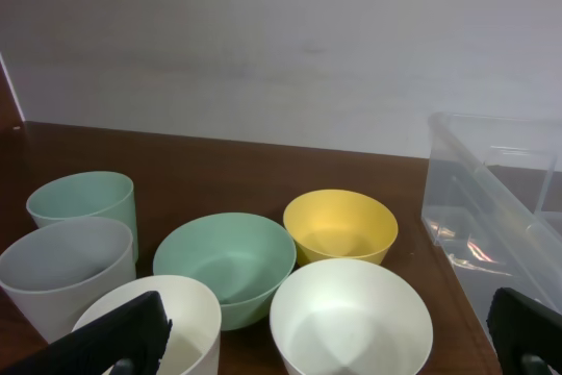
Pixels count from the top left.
For avoiding the yellow bowl @ (341, 225), which lateral direction is correct for the gripper?
Answer:
Left.
Which horizontal direction in the frame leads the yellow bowl @ (341, 225) to the teal bowl @ (230, 250)?
Answer:
Left.
Moving the white bowl @ (353, 324) horizontally to reach the teal bowl @ (230, 250): right or left?
Answer:
Left.
Along the horizontal axis, is the green cup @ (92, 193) to the left of the gripper?
Answer:
Yes.
